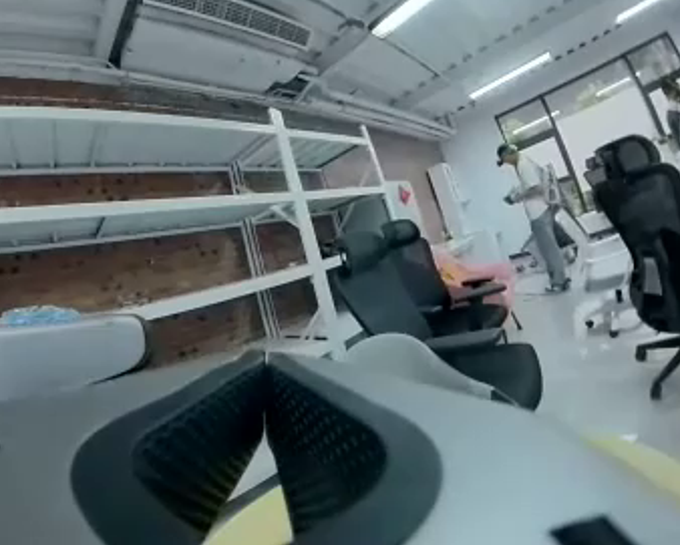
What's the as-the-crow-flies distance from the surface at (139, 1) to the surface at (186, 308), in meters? 1.532
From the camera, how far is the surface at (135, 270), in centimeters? 142.3
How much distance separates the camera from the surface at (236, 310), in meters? 1.889
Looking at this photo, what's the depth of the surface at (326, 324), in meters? 1.596
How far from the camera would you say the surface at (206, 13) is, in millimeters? 1132
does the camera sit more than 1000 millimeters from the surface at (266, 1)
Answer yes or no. yes
